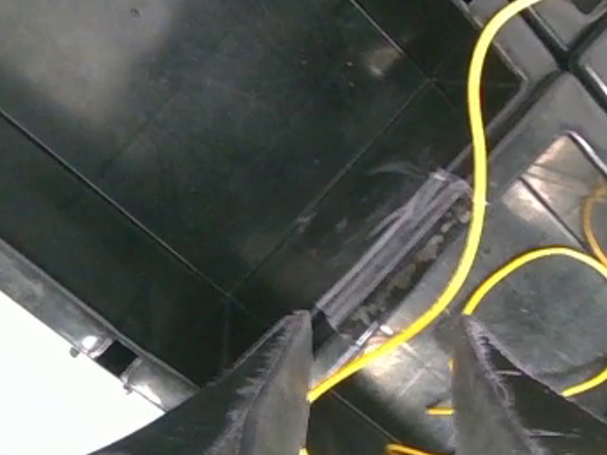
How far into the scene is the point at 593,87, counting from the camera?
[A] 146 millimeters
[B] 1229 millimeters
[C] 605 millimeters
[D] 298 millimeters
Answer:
A
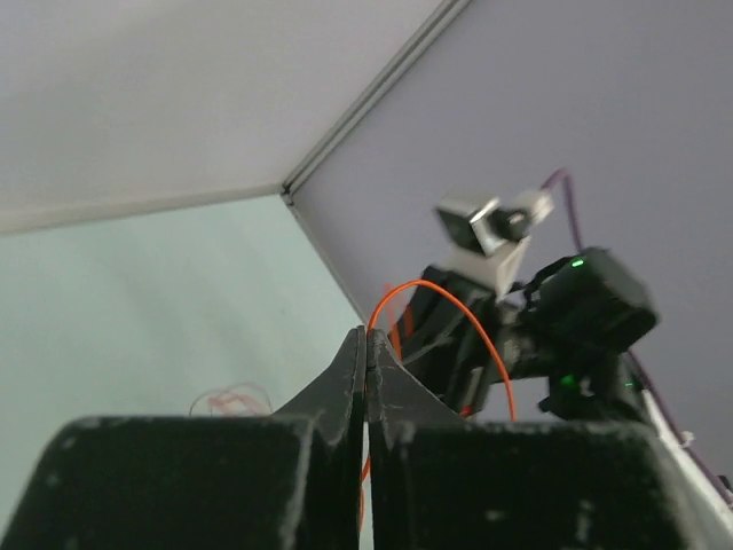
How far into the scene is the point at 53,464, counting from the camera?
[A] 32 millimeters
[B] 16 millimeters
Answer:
A
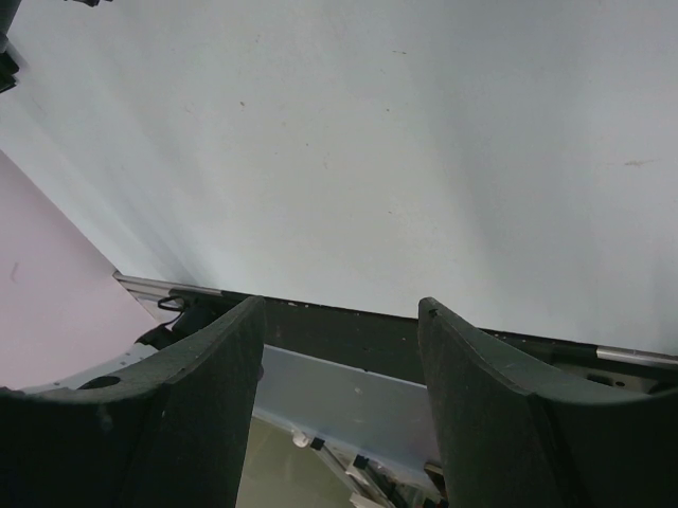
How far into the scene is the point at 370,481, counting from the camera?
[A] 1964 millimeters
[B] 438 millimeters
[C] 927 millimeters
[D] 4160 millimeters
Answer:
C
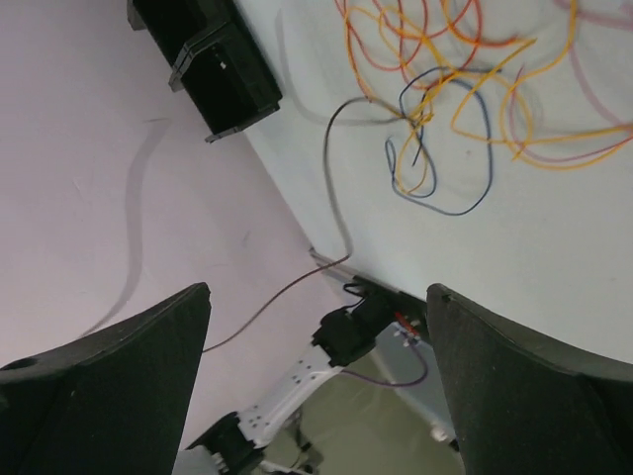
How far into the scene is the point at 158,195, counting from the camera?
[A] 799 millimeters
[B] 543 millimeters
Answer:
A
